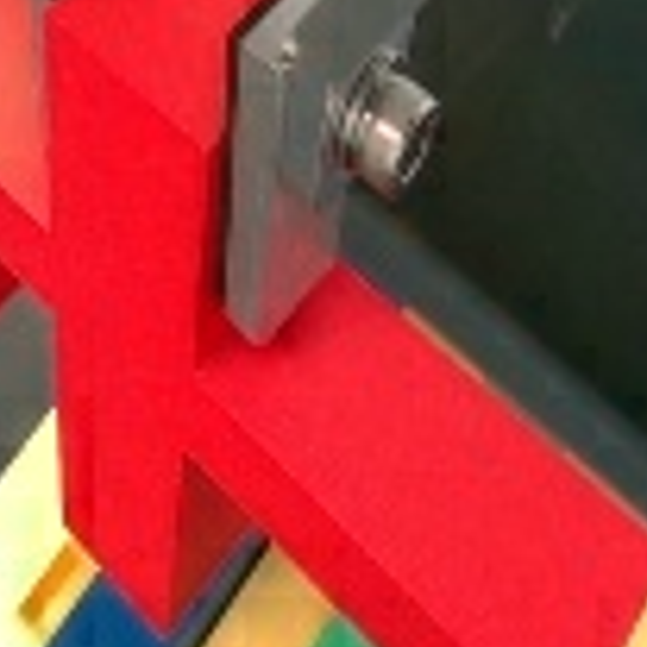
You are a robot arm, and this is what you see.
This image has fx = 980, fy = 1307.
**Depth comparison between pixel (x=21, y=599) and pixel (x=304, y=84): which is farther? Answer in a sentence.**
Pixel (x=21, y=599) lies farther out.

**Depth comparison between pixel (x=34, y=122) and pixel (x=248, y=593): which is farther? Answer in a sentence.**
Pixel (x=248, y=593) lies farther out.

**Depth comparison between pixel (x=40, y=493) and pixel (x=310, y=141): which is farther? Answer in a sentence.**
Pixel (x=40, y=493) lies farther out.

